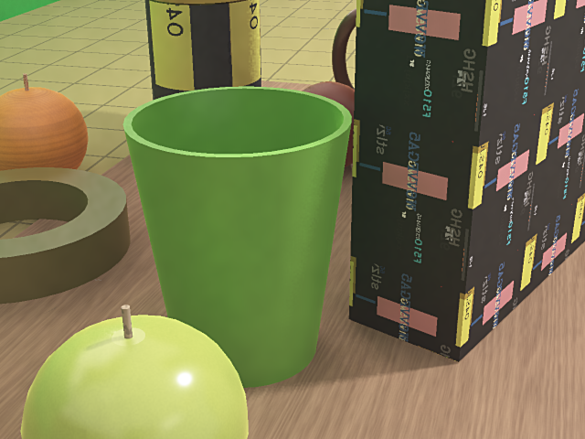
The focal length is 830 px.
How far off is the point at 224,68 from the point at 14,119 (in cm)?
13.2

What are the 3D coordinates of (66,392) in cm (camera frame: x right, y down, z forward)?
(-6.4, 4.9, 23.5)

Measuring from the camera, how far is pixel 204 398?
23.9cm

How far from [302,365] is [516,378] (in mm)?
87

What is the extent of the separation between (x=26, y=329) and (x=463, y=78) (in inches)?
8.57

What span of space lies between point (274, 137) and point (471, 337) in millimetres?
118

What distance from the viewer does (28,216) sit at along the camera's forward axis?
1.564ft

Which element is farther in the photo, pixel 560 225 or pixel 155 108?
pixel 560 225

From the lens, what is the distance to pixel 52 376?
0.794 feet

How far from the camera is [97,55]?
83.8cm

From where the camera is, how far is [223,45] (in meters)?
0.522

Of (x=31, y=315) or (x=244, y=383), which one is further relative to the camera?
(x=31, y=315)

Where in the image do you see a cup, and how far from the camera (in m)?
(243, 216), 0.289 m

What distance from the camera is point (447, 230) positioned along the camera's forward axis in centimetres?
32.6

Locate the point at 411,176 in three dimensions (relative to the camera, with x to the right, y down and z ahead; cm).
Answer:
(4.7, -1.7, 32.8)

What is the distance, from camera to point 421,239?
0.335 metres

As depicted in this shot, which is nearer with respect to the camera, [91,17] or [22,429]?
[22,429]

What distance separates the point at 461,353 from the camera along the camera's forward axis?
1.128 feet
